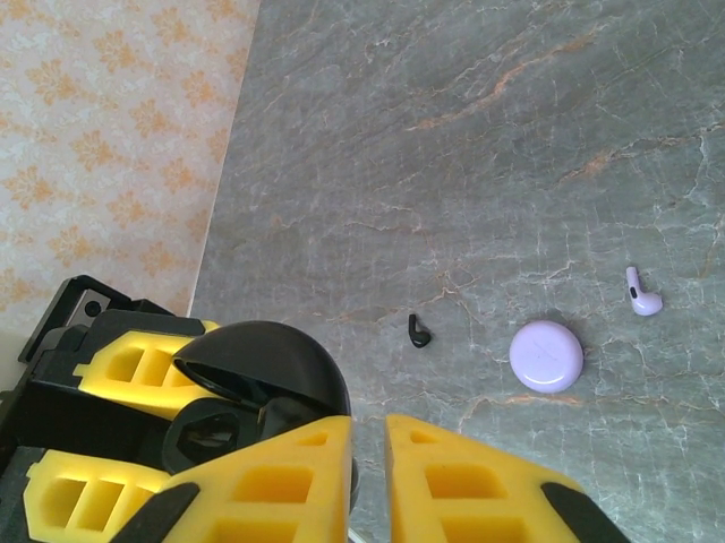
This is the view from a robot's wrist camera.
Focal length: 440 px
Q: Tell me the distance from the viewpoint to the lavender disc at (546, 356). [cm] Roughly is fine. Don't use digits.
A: thirty centimetres
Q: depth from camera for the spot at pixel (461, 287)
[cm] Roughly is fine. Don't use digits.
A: thirty-seven centimetres
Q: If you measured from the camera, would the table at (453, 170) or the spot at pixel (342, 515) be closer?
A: the spot at pixel (342, 515)
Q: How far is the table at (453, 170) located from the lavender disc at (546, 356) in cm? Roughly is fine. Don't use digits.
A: eighteen centimetres
